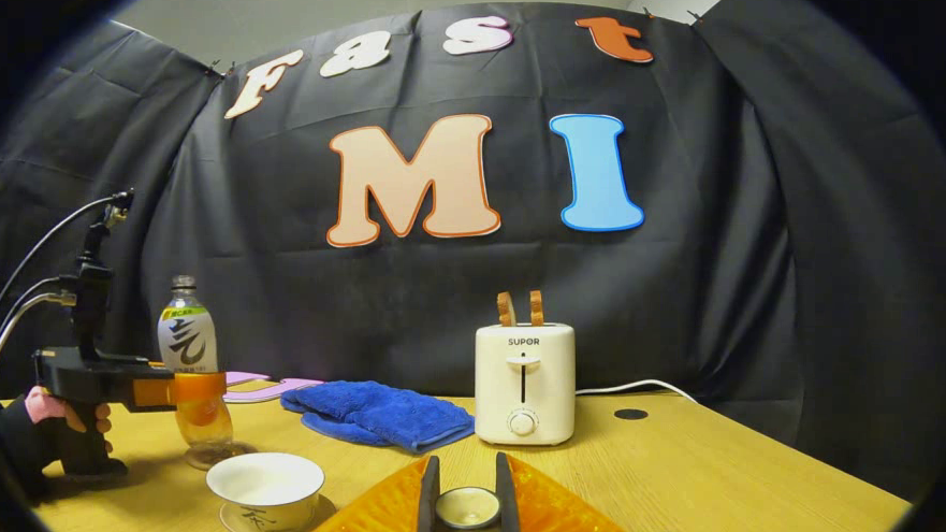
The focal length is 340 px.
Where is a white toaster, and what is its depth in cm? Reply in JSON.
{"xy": [526, 354], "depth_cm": 40.6}
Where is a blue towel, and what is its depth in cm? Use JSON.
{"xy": [368, 413], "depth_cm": 47.8}
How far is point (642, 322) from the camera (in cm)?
60.4
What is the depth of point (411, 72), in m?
0.708
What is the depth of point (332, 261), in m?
0.738
